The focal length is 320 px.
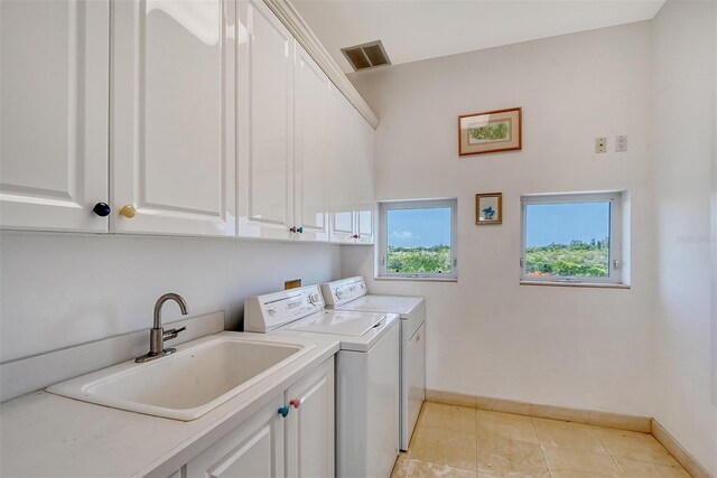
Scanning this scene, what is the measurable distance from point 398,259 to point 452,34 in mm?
1731

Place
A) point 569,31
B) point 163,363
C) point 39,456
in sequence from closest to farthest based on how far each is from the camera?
point 39,456
point 163,363
point 569,31

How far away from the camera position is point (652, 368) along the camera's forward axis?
2131 millimetres

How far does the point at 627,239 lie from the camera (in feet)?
7.20

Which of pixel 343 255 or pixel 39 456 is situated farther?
pixel 343 255

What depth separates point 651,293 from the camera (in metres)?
2.13

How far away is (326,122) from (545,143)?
1596mm

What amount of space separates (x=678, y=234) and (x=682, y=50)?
3.42ft

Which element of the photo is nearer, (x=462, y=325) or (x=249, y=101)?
(x=249, y=101)

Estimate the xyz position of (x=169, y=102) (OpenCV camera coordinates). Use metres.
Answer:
(-0.54, -0.39, 0.92)

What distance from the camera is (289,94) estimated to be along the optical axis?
4.93 feet

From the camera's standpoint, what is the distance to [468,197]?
249cm

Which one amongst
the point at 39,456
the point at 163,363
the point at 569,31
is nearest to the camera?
the point at 39,456

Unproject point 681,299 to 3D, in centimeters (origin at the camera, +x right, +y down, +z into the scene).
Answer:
(184, 34, 184)

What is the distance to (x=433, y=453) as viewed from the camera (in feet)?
6.36

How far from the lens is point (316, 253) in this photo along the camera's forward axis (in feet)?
8.01

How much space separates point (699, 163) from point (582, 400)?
5.38 feet

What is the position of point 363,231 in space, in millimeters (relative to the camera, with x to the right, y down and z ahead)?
(38, -60, 2449)

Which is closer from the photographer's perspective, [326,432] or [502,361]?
[326,432]

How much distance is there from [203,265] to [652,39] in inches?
121

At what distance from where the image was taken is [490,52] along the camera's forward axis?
2.45 meters

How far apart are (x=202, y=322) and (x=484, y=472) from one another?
5.56ft

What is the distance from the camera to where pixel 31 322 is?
0.91 m
